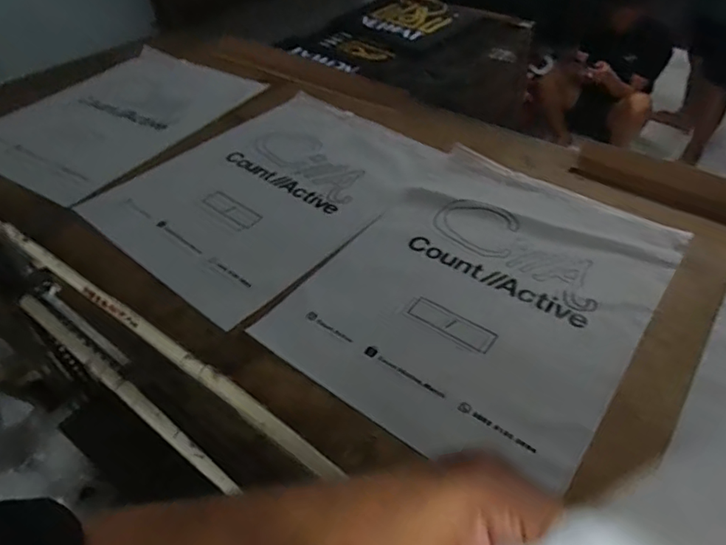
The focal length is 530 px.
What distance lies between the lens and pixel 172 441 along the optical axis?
2.542 feet

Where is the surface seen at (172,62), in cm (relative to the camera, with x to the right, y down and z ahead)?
(-32.8, -36.1, 90.8)

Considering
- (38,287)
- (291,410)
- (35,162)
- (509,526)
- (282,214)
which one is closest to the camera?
(509,526)

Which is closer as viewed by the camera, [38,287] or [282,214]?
[282,214]

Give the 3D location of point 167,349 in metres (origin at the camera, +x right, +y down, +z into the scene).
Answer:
(-0.164, 0.065, 0.445)

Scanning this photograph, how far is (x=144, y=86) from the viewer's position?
0.875m

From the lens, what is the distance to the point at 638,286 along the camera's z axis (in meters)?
0.476

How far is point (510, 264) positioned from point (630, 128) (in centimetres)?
229.3

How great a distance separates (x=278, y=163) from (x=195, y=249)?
0.530 ft

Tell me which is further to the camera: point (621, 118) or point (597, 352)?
point (621, 118)

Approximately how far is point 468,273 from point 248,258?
0.705ft

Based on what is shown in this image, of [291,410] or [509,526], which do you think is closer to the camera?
[509,526]

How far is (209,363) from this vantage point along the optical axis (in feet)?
1.391

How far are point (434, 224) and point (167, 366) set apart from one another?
54.4cm

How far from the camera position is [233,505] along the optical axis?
27.3 cm

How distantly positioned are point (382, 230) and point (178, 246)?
8.22 inches

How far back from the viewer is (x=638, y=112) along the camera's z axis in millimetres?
2337

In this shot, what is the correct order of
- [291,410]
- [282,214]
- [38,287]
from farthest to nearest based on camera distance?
[38,287] → [282,214] → [291,410]

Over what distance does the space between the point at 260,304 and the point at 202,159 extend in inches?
9.83

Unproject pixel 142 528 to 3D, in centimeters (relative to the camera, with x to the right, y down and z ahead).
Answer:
(-11.5, 13.4, 27.7)

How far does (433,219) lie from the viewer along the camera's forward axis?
21.79 inches

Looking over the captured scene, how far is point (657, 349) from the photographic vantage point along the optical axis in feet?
1.380

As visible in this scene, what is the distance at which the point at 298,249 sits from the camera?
1.723 feet
